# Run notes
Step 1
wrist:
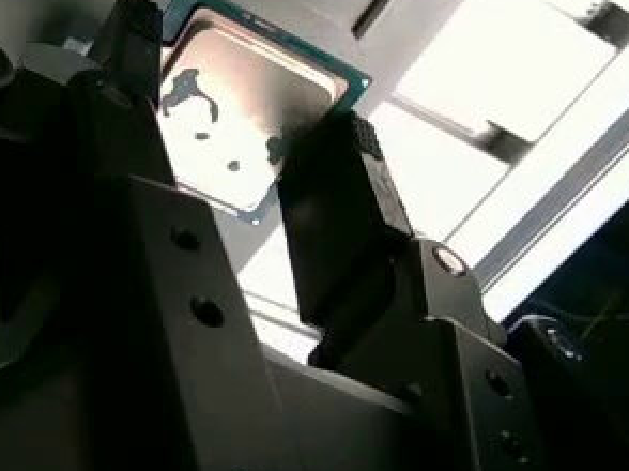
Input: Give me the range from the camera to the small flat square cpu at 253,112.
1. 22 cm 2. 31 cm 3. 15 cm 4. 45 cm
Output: 3.
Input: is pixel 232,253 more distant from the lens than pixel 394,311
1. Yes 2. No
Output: 1.
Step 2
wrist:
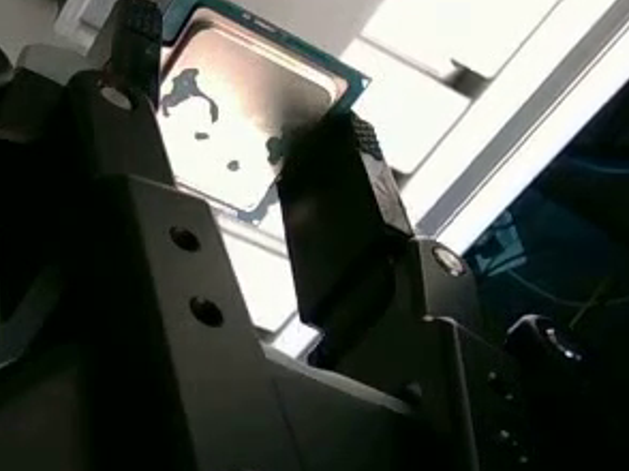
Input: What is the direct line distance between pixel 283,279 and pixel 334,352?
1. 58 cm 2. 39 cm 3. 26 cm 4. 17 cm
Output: 4.
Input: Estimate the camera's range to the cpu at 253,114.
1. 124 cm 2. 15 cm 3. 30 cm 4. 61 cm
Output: 2.
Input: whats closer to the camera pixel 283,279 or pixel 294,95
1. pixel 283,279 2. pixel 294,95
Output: 2.
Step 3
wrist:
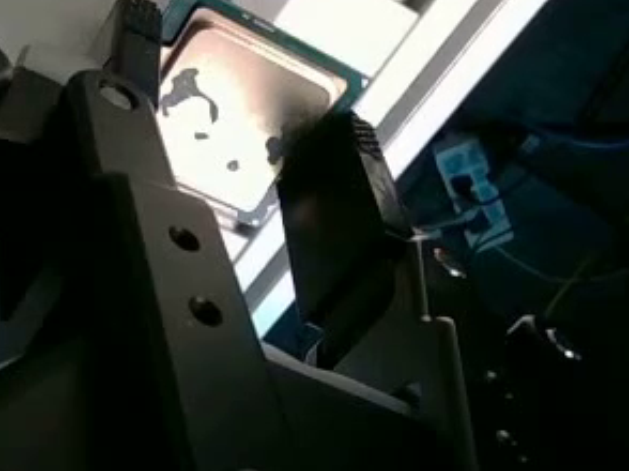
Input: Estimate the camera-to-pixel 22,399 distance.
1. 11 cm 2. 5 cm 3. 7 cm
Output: 3.
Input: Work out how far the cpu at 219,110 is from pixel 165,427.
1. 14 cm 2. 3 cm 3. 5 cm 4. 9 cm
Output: 4.
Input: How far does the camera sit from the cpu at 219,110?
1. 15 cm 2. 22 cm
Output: 1.
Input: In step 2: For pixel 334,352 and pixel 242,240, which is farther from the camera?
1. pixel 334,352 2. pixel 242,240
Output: 2.
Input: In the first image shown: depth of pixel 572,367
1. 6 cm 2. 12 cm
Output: 2.
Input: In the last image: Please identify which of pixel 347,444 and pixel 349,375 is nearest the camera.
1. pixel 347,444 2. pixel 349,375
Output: 1.
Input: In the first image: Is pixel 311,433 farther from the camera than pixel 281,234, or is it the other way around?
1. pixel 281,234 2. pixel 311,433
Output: 1.
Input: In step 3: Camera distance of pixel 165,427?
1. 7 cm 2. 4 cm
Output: 1.
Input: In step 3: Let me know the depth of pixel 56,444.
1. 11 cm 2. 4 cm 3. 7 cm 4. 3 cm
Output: 3.
